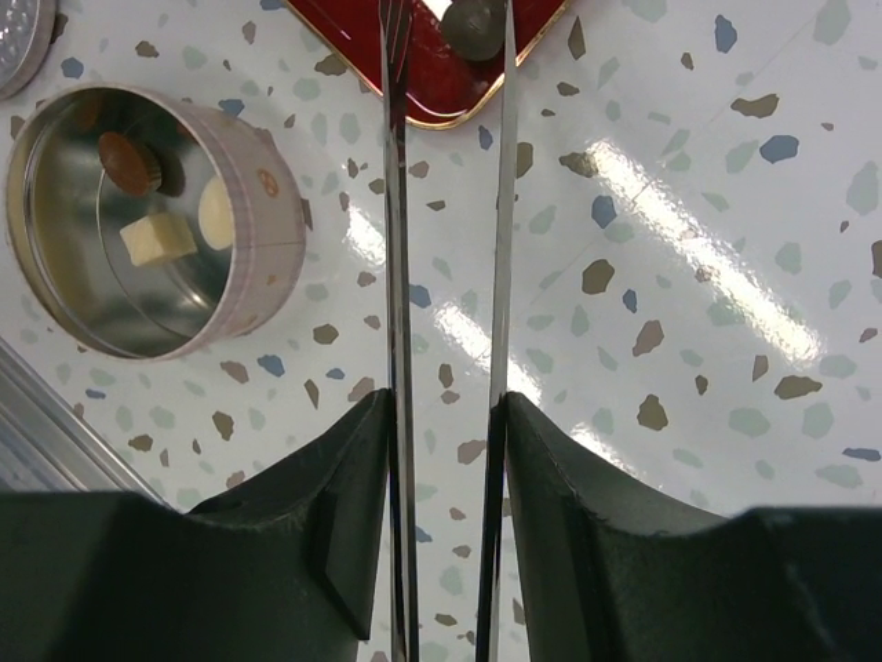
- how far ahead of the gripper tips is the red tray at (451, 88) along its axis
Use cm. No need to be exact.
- approximately 19 cm
